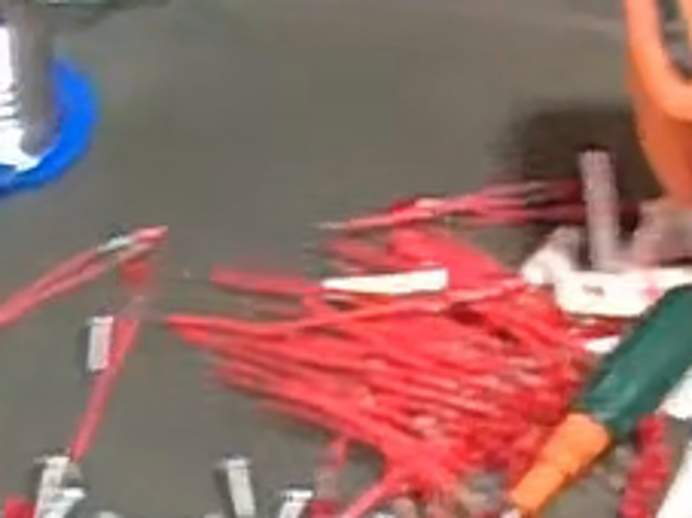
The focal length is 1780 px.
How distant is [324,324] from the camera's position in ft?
1.38

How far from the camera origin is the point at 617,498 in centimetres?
38.0

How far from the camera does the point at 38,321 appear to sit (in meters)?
0.42

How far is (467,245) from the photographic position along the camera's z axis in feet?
1.43

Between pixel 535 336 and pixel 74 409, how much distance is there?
106 millimetres

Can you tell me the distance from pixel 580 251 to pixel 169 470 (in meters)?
0.12

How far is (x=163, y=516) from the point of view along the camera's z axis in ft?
1.24

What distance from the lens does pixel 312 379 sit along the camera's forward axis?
40.5 centimetres

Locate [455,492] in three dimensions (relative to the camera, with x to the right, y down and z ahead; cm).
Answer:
(2.3, 4.9, 37.9)

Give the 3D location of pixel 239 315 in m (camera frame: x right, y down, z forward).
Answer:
(-0.025, 0.013, 0.425)

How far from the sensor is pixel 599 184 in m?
0.46

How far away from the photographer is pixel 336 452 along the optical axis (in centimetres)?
38.9

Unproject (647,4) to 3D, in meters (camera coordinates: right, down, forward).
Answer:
(0.073, -0.061, 0.425)

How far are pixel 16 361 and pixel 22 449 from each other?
0.095ft

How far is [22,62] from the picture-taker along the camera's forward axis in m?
0.47
